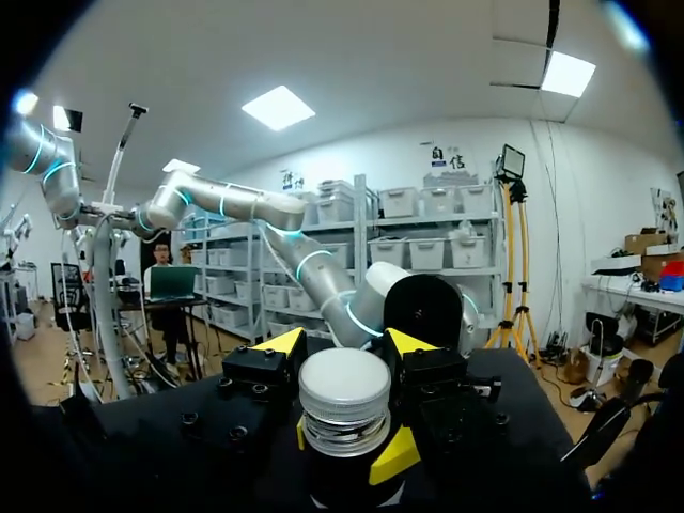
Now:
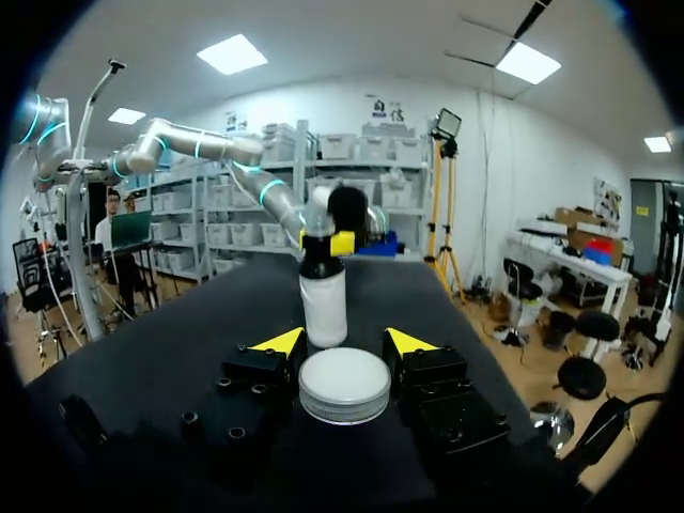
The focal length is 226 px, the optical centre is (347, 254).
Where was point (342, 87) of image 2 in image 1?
[397, 137]
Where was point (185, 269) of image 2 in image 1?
[239, 327]
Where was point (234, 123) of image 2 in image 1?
[290, 181]
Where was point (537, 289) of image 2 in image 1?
[620, 341]
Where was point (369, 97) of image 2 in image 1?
[425, 145]
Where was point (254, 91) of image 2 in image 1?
[309, 147]
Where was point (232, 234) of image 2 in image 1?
[289, 298]
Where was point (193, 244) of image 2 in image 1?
[248, 303]
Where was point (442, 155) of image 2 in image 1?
[511, 200]
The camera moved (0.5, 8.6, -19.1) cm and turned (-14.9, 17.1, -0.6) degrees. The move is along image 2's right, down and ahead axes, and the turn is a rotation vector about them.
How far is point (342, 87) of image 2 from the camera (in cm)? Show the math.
In image 1: (397, 137)
Lens distortion: too large to triangulate
Depth by eye ~ 212.2 cm
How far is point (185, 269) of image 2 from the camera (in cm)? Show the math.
In image 1: (239, 327)
Lens distortion: too large to triangulate
Depth by eye ~ 223.9 cm
